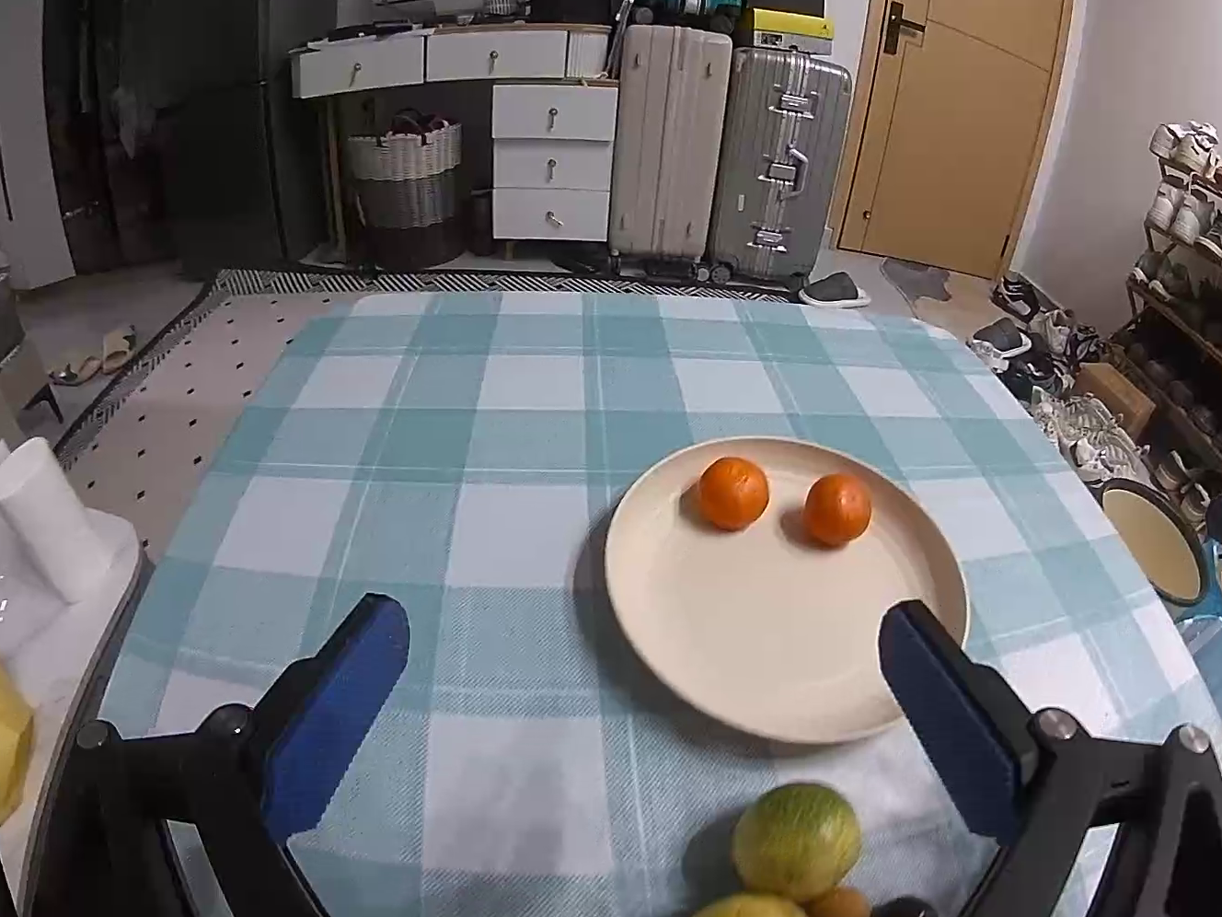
Query: Which half of the frame is the worse place to drop a tool that must not touch the large yellow-green fruit located at (798,838), left or right?
Result: right
Query: Were the large yellow-green fruit located at (798,838) exchanged with an item placed at the very middle of the picture, in which direction, left or right, would the item be carried?
Result: right
Query: For a time-of-flight sensor at the lens, would the small orange located at (732,488) or the large yellow-green fruit located at (798,838) return its echo earlier? Answer the large yellow-green fruit located at (798,838) or the small orange located at (732,488).
Result: the large yellow-green fruit
